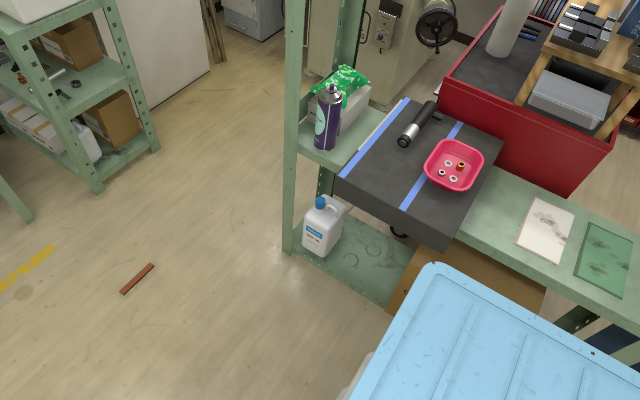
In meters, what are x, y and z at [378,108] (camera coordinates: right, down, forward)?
(0.371, -0.581, 2.610)

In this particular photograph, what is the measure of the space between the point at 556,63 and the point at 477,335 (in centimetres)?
114.9

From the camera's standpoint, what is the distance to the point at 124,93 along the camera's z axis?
77.65 inches

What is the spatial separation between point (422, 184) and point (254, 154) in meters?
1.326

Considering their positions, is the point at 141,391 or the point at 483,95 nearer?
the point at 483,95

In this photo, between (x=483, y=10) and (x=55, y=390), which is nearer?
(x=55, y=390)

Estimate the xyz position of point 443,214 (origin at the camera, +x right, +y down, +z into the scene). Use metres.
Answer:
(0.331, 0.039, 1.102)

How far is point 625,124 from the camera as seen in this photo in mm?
2589

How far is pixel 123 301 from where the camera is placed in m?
1.721

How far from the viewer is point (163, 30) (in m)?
2.228

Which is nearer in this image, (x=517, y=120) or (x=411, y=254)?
(x=517, y=120)

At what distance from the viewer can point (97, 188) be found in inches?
79.15

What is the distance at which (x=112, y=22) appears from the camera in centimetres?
165.2

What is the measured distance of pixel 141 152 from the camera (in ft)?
7.072

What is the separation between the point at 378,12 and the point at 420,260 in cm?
143.1

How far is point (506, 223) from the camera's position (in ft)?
3.968

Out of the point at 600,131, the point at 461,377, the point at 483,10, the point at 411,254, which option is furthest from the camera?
the point at 483,10

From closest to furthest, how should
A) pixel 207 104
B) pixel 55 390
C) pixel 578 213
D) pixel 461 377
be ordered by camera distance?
pixel 461 377, pixel 578 213, pixel 55 390, pixel 207 104

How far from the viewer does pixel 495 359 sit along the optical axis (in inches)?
21.61

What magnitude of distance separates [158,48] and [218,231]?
1101 mm

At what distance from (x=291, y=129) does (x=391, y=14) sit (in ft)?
3.984

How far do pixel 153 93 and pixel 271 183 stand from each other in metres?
0.910

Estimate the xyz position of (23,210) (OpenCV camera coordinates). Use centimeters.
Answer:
(-133.3, 4.7, 184.8)
